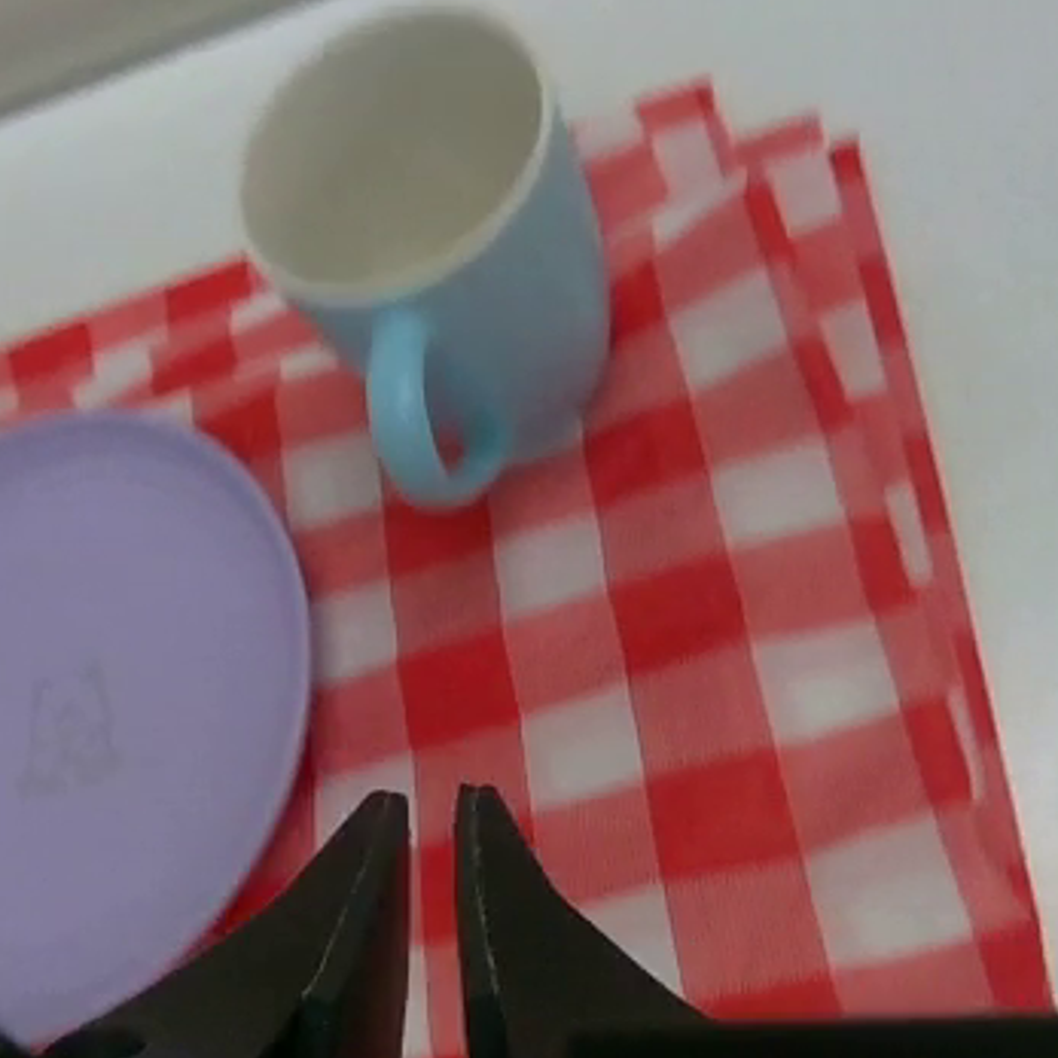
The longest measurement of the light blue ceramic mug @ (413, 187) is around one hundred twenty-one millimetres.
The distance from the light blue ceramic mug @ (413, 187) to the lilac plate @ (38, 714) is two hundred millimetres.
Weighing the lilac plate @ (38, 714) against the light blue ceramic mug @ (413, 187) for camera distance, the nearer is the light blue ceramic mug.
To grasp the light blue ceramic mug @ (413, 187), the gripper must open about seventy-two millimetres.
